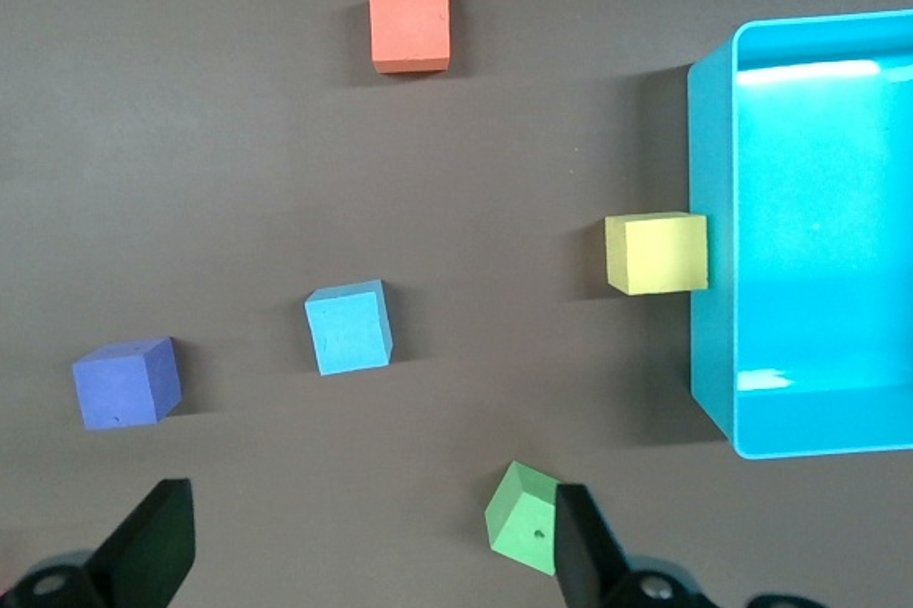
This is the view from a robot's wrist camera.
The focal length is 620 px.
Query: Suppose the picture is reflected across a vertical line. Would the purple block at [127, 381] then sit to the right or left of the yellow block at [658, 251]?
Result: right
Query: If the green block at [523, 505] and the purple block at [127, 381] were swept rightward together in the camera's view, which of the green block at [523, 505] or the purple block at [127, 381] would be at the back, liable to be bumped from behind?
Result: the purple block
